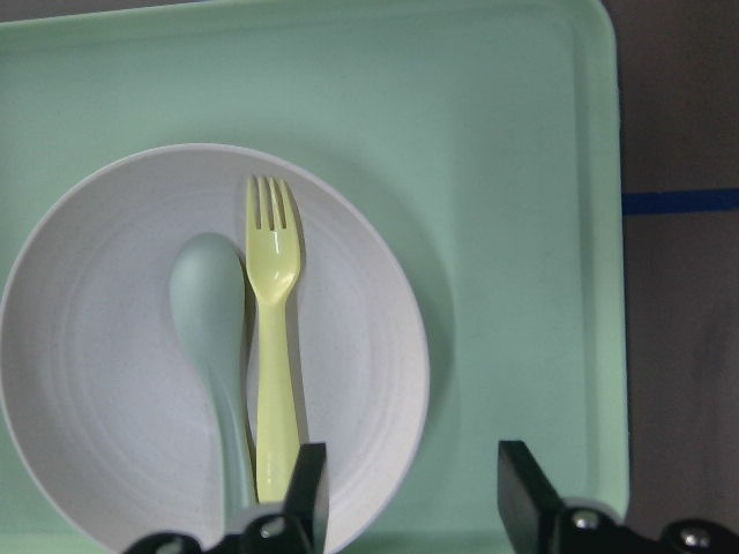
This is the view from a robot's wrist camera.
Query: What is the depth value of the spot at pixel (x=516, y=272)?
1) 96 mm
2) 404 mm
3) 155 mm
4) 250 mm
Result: 4
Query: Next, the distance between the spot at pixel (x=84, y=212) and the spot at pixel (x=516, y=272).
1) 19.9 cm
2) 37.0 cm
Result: 1
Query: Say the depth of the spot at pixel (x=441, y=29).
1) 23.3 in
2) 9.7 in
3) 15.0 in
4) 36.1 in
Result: 2
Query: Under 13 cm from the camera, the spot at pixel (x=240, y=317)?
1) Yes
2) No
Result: 2
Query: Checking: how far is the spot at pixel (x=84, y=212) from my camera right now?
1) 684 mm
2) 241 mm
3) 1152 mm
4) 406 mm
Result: 2
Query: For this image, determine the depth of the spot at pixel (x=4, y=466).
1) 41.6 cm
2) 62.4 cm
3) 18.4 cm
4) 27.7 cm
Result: 4
